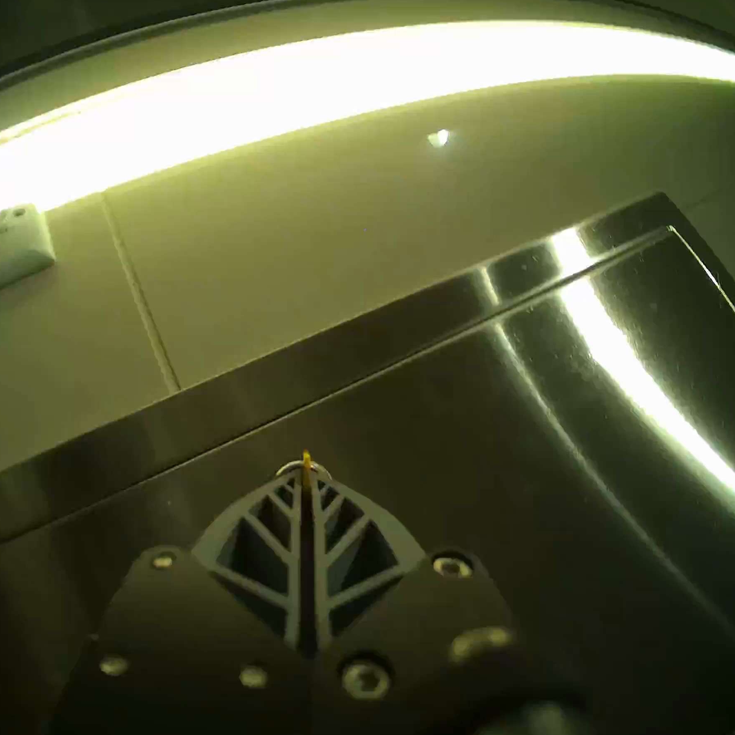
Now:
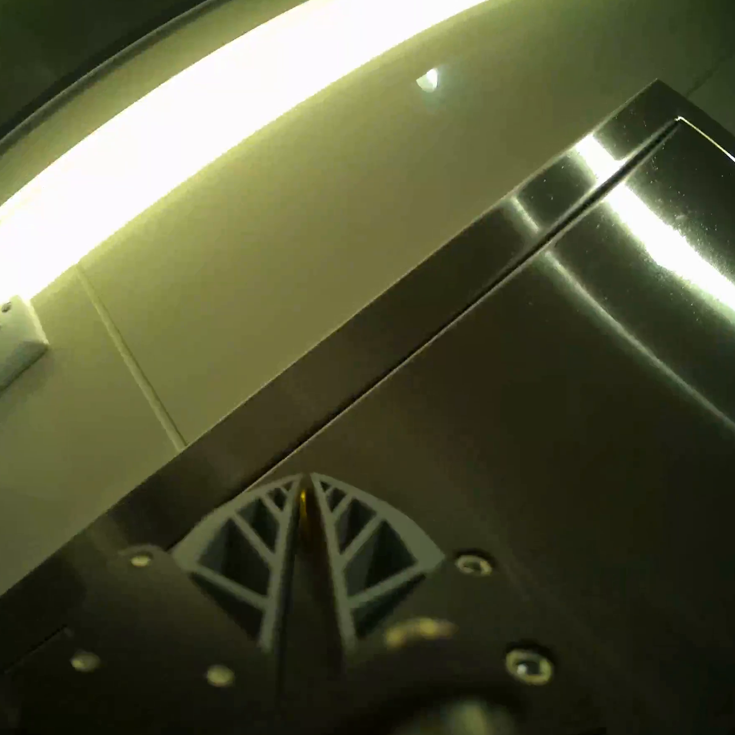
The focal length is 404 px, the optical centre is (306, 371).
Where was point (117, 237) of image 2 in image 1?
[149, 180]
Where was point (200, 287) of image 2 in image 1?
[222, 249]
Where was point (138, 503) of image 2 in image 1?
[117, 432]
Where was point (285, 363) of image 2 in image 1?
[290, 339]
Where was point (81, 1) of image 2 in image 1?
out of view
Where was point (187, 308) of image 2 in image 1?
[206, 264]
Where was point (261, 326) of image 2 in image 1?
[273, 300]
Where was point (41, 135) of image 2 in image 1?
[111, 60]
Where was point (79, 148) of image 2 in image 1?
[139, 85]
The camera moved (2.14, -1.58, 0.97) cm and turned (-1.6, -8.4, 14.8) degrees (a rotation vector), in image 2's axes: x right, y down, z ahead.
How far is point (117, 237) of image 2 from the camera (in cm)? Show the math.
Match in image 1: (149, 180)
Lens distortion: too large to triangulate
Depth by eye ≈ 19.7 cm
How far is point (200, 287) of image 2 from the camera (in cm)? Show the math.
Match in image 1: (222, 249)
Lens distortion: small
Without the rotation = (222, 249) rotated by (1.6, 8.4, -14.8) degrees = (252, 258)
Parallax in x = 252 - 200 = 52 px
Pixels from centre = 252 - 306 = -54 px
Depth = (focal length * move right - pixels from centre * move ahead) / parallax = (404 * 2.14 - (-54) * 0.97) / 52 = (864.56 - (-52.38)) / 52 = 916.94 / 52 = 17.6 cm
